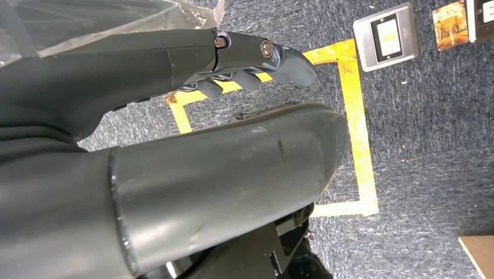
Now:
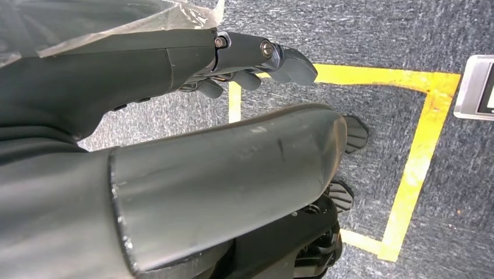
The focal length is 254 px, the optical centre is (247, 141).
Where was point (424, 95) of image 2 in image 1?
[336, 63]
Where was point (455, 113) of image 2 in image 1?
[364, 69]
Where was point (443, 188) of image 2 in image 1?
[383, 132]
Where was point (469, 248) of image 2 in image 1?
[425, 172]
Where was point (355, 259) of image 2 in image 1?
[347, 227]
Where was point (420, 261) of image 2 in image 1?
[396, 202]
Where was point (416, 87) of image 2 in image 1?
[327, 60]
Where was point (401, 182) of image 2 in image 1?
[351, 141]
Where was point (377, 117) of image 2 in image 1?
[309, 96]
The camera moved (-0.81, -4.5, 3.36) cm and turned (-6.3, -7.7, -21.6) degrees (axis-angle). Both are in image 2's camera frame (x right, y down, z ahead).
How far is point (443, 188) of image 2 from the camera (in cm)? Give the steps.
Match in image 1: (383, 132)
Lens distortion: small
Corrected for the turn = (383, 132) rotated by (6.3, 7.7, 21.6) degrees = (428, 165)
Shift in y = 165 - 188 = -23 px
Pixels from centre = 165 - 141 = 24 px
Depth = (focal length × move down - pixels from centre × move ahead) / shift = (254 × (-4.5) - 24 × 3.36) / (-23) = (-1143 - 80.64) / (-23) = -1223.64 / (-23) = 53.2 cm
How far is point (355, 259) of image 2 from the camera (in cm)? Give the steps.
Match in image 1: (347, 227)
Lens distortion: small
Corrected for the turn = (347, 227) rotated by (6.3, 7.7, 21.6) degrees = (348, 238)
Shift in y = 238 - 259 = -21 px
Pixels from centre = 238 - 141 = 97 px
Depth = (focal length × move down - pixels from centre × move ahead) / shift = (254 × (-4.5) - 97 × 3.36) / (-21) = (-1143 - 325.92) / (-21) = -1468.92 / (-21) = 69.9 cm
